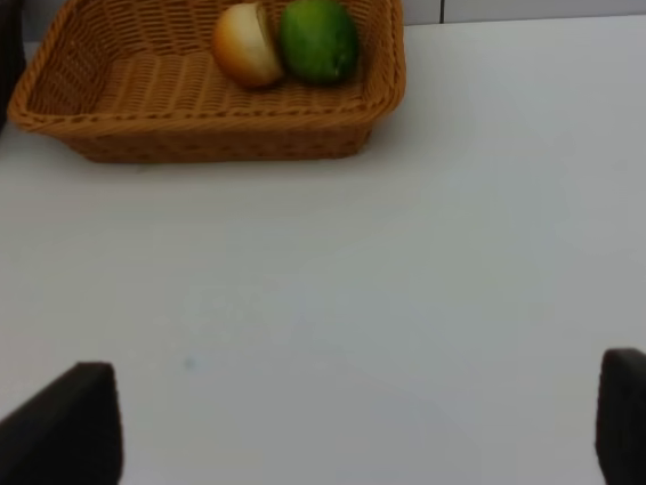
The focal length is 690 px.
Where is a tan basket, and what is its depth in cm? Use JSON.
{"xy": [120, 120], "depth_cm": 46.5}
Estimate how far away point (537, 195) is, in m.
0.47
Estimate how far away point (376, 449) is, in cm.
35.7
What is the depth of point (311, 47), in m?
0.52
